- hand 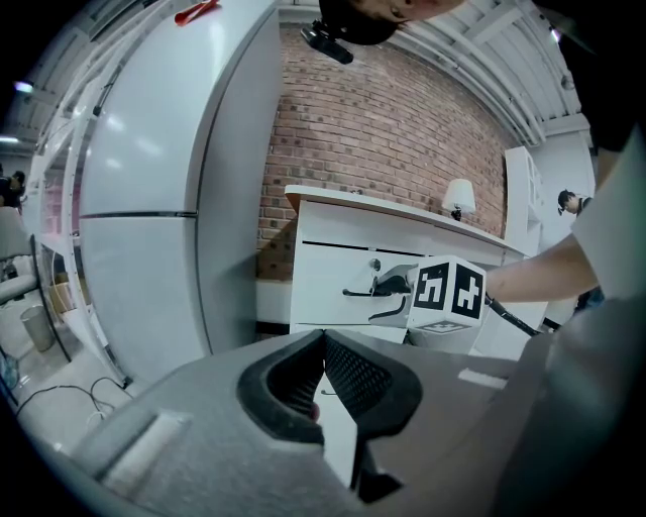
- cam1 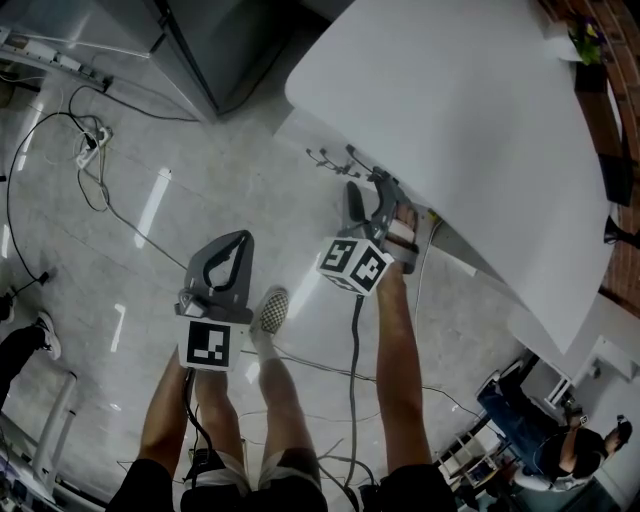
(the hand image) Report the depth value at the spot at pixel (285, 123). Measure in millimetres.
Around 694 millimetres.
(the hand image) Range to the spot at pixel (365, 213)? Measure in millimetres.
Around 303 millimetres.
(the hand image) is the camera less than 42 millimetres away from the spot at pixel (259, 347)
No.
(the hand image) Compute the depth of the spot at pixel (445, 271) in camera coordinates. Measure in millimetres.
Around 138 millimetres.
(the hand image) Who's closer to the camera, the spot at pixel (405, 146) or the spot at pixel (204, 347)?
The spot at pixel (204, 347).
